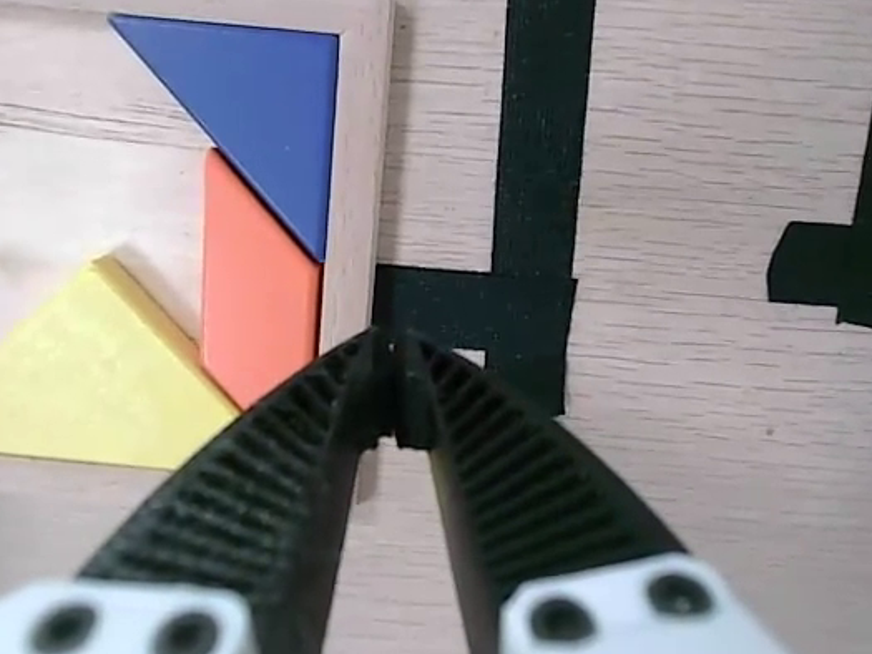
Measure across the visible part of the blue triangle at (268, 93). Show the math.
Actual size ~ 3.4 cm
Endpoints: (214, 140), (334, 37)
Size in the image = sqrt((334 - 214)**2 + (140 - 37)**2) = 158 px
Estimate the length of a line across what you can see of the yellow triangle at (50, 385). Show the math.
Actual size ~ 3.8 cm
Endpoints: (6, 337), (120, 463)
Size in the image = sqrt((120 - 6)**2 + (463 - 337)**2) = 170 px
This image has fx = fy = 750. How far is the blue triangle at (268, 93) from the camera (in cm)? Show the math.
Depth = focal length * actual size / size in the image = 750 * 3.4 / 158 = 16.1 cm
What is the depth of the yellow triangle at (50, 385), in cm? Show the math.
Depth = focal length * actual size / size in the image = 750 * 3.8 / 170 = 16.8 cm
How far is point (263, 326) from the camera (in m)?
0.169
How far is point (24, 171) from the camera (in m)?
0.171
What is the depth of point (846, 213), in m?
0.166
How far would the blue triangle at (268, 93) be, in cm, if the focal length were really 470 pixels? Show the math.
Depth = focal length * actual size / size in the image = 470 * 3.4 / 158 = 10.1 cm
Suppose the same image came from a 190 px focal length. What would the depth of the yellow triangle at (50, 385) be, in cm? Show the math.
Depth = focal length * actual size / size in the image = 190 * 3.8 / 170 = 4.2 cm
